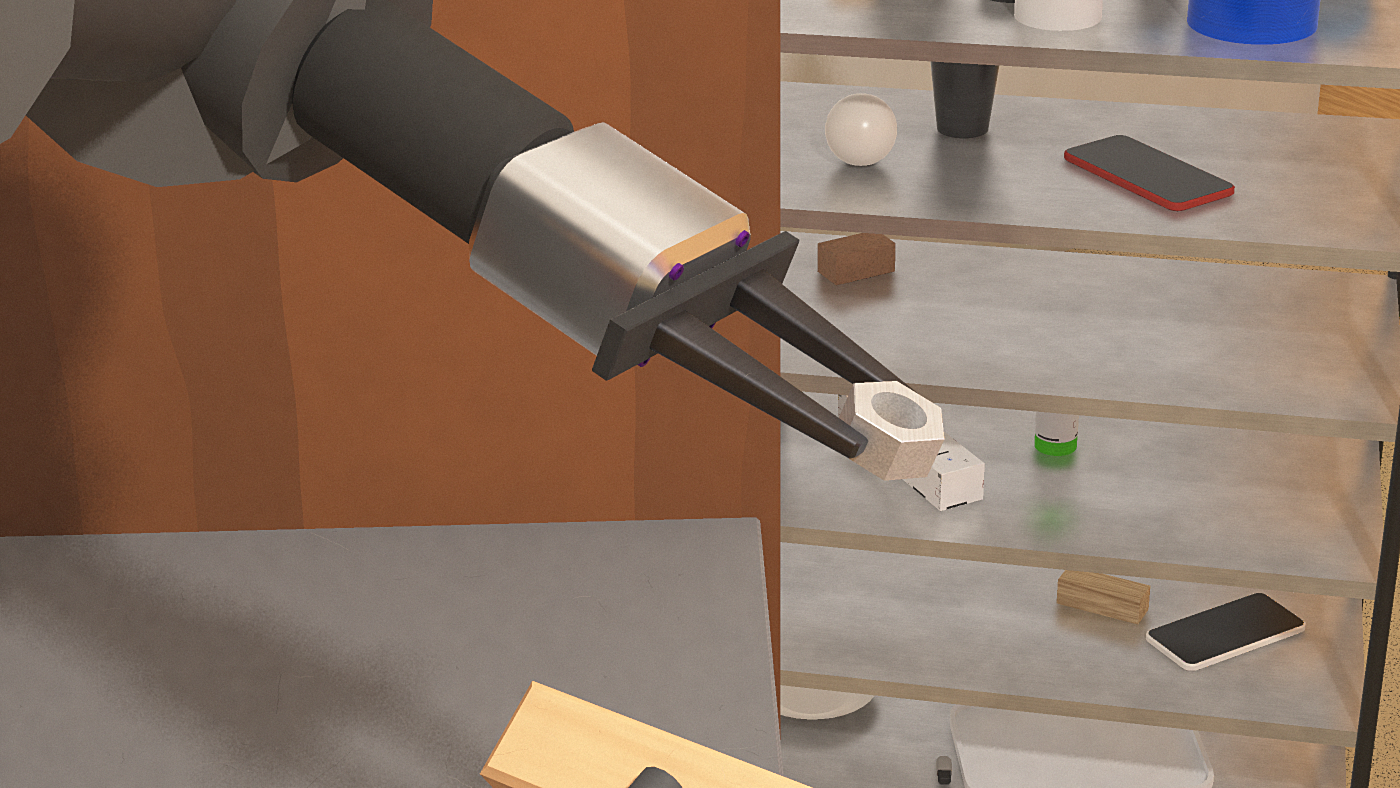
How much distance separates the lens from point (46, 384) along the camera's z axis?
1.18 metres

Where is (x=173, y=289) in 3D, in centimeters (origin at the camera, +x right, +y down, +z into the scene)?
(-24.5, -4.9, 116.3)

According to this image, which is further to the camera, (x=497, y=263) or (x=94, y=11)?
(x=497, y=263)

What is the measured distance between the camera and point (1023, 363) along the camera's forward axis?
2.32m

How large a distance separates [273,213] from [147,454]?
14.4 centimetres

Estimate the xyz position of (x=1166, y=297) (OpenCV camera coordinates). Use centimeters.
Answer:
(45.6, -9.4, 244.0)

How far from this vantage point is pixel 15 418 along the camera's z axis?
1192 millimetres

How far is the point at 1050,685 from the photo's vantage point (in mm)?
2431

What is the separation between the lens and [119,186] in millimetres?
1139

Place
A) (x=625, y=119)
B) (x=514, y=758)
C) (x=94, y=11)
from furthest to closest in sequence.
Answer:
(x=625, y=119), (x=94, y=11), (x=514, y=758)

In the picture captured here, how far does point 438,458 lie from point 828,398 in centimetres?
143.2

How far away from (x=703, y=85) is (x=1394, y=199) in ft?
4.16

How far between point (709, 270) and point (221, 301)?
516mm

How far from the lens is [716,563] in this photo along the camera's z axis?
1.19 metres

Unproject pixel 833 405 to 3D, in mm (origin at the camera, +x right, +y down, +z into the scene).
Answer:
(139, 12, 2602)

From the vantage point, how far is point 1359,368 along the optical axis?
7.543 ft

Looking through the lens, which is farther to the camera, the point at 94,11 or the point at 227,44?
the point at 227,44

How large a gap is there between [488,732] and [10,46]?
0.59 meters

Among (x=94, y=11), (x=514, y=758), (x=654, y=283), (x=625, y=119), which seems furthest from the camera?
(x=625, y=119)

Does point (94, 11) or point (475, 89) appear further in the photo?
point (475, 89)

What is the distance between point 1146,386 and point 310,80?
1.63 meters

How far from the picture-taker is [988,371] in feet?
7.56

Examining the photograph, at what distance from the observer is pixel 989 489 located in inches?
96.13
